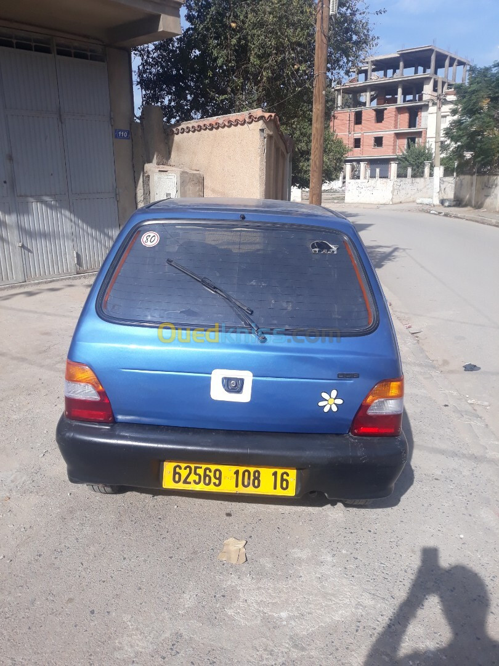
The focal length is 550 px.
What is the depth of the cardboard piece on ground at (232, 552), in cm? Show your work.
Edges: (217, 557), (246, 557)
Physical size ≈ 15.0 cm
Apparent size = 246 − 217 = 29 px
Depth = focal length × physical size ÷ apparent size = 550 × 15.0 ÷ 29 = 284.5 cm
